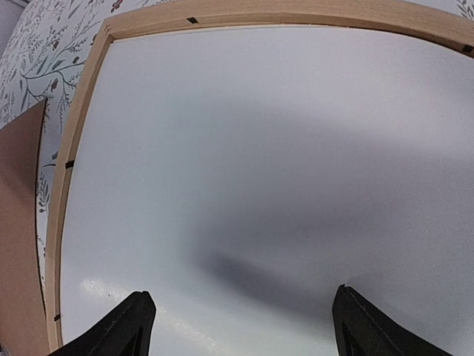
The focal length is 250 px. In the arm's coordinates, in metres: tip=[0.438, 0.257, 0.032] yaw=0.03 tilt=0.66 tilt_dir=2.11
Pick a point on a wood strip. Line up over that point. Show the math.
Wood strip: pixel (404, 18)
Where the gripper would land: (249, 298)
Error right in the picture ≈ 0.080 m
Error up in the picture ≈ 0.117 m
Picture right, in the arm's axes = (cos(yaw), sin(yaw)) = (cos(0.03), sin(0.03)) = (1.000, 0.030)
Picture up, in the arm's axes = (-sin(yaw), cos(yaw)) = (-0.030, 1.000)
Move = error right × picture right + error up × picture up = 0.080 × (1.000, 0.030) + 0.117 × (-0.030, 1.000) = (0.076, 0.119) m
Target = tip + move = (0.438, 0.257) + (0.076, 0.119) = (0.514, 0.376) m
Length of the move = √(0.076² + 0.119²) = 0.141 m
Lined up to begin with (within 0.02 m)? 0.141 ≥ 0.02, so no
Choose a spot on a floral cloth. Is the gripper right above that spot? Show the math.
Floral cloth: pixel (48, 47)
Where the gripper would land: (249, 298)
Error right in the picture ≈ -0.273 m
Error up in the picture ≈ 0.245 m
Picture right, in the arm's axes = (cos(yaw), sin(yaw)) = (cos(0.03), sin(0.03)) = (1.000, 0.030)
Picture up, in the arm's axes = (-sin(yaw), cos(yaw)) = (-0.030, 1.000)
Move = error right × picture right + error up × picture up = -0.273 × (1.000, 0.030) + 0.245 × (-0.030, 1.000) = (-0.280, 0.237) m
Target = tip + move = (0.438, 0.257) + (-0.280, 0.237) = (0.158, 0.494) m
Length of the move = √((-0.280)² + 0.237²) = 0.367 m
Lined up (within 0.02 m)? 0.367 ≥ 0.02, so no
